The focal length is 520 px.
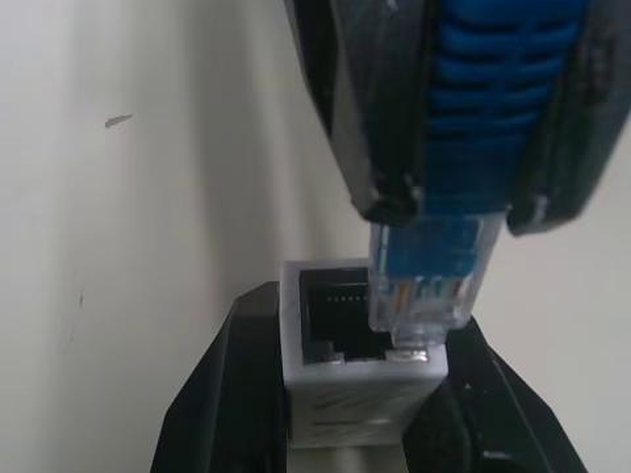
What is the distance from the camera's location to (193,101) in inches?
5.19

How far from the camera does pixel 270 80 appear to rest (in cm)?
13.7

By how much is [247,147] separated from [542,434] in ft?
0.294

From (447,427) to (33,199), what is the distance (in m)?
0.099

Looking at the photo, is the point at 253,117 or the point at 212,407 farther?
the point at 253,117

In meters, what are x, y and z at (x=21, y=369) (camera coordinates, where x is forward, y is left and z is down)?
(0.094, 0.055, 0.025)

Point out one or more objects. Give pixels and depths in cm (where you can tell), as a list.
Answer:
- blue cable [504,86]
- white coupler [359,351]: 6.7 cm

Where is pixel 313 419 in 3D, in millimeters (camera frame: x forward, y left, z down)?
(75, 0, 27)

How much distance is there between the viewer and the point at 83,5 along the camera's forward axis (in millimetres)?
146

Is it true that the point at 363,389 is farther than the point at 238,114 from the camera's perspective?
No

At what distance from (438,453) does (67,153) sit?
10.4 cm

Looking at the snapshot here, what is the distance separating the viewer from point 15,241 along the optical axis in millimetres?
108

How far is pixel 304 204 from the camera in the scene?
119mm

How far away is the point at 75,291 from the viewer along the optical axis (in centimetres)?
10.3

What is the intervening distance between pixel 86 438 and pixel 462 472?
6.5 cm

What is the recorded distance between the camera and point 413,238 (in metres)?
0.057

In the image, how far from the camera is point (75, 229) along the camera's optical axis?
0.111 metres

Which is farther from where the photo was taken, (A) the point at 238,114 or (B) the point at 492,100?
(A) the point at 238,114
